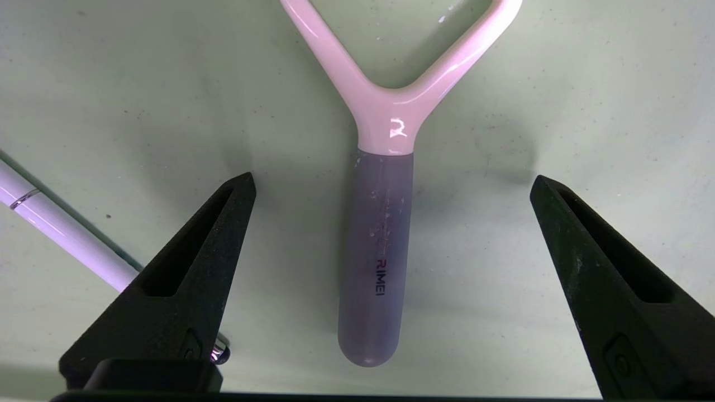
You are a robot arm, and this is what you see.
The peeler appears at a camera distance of 4.6 inches.
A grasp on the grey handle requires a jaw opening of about 0.9 inches.
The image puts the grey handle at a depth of 5.0 inches.
